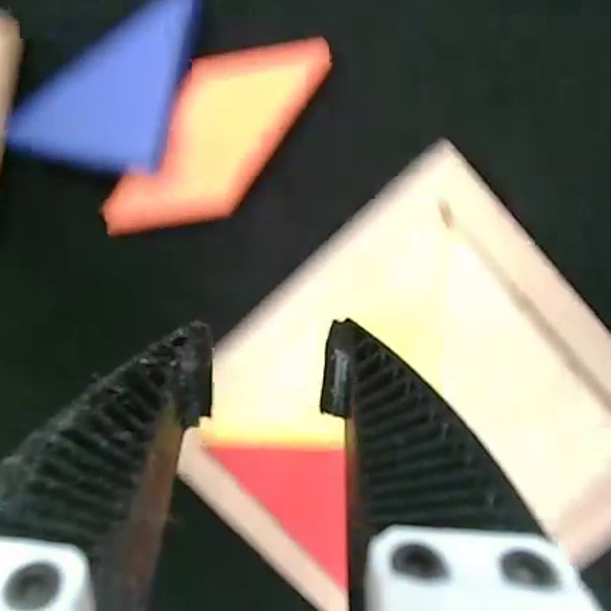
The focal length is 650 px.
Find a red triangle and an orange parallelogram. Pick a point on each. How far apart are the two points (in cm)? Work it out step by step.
Red triangle: at (295, 491), depth ≈ 20.6 cm
Orange parallelogram: at (219, 139), depth ≈ 17.9 cm
Difference in the image plane ≈ 10.9 cm
Depth difference = 20.6 − 17.9 = 2.7 cm
Straight-line distance = √(difference in the image plane² + depth difference²) = √(10.9² + 2.7²) = 11.2 cm
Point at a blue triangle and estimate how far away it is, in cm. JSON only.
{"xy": [112, 89], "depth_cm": 17.6}
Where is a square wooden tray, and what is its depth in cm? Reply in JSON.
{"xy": [518, 339], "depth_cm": 19.7}
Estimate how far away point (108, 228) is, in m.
0.19
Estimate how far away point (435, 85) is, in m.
0.18
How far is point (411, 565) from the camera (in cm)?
7.6
